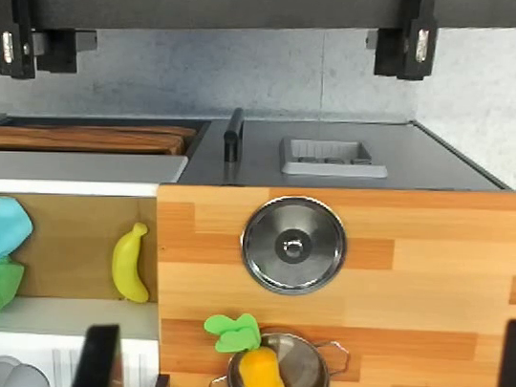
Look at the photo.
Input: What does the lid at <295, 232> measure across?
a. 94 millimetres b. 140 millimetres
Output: a
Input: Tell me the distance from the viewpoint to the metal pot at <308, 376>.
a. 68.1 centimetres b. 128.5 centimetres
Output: a
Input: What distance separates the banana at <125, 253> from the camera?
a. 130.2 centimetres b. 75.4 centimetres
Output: b
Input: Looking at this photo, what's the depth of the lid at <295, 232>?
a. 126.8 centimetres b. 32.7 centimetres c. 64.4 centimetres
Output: c
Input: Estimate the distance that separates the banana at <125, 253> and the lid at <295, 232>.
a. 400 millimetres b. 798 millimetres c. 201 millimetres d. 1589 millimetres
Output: c
